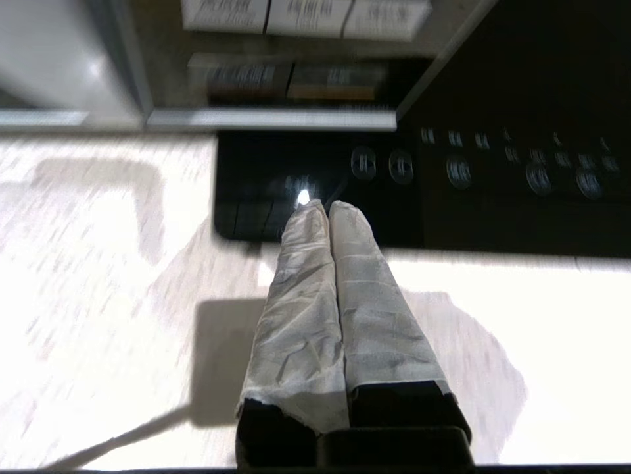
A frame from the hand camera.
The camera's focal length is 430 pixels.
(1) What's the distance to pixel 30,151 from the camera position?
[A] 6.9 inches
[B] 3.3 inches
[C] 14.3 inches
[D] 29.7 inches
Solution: A
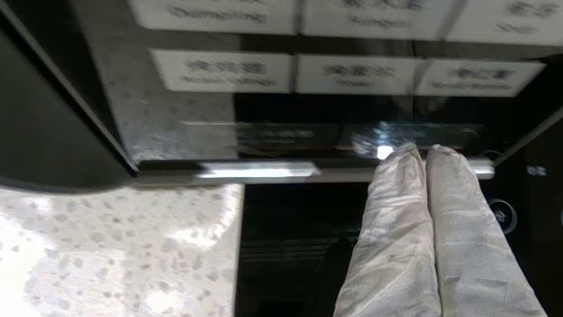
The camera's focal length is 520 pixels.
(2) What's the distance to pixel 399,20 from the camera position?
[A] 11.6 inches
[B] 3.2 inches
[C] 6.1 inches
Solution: B
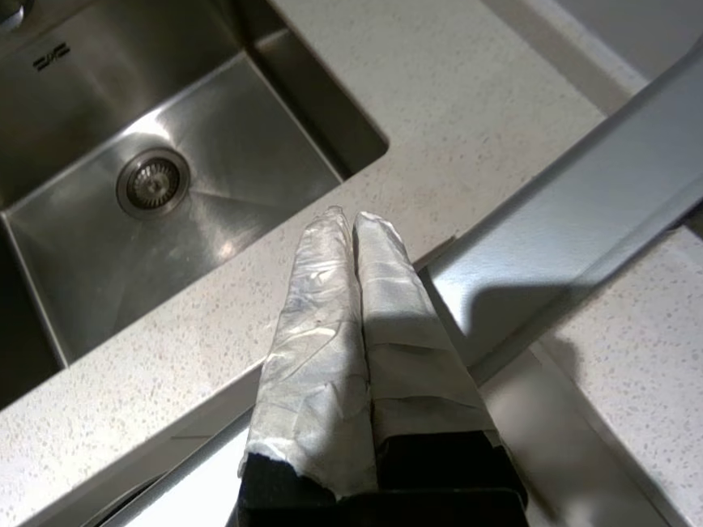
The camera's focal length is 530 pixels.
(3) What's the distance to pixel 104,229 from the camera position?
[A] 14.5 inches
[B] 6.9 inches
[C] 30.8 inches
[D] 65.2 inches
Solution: C
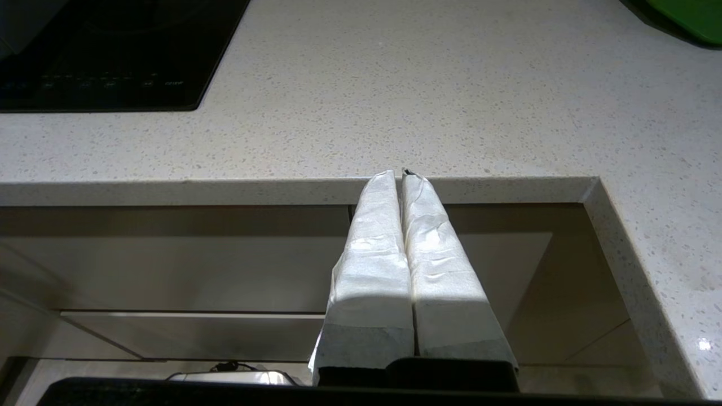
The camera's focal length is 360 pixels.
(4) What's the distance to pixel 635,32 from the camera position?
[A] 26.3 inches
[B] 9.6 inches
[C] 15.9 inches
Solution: C
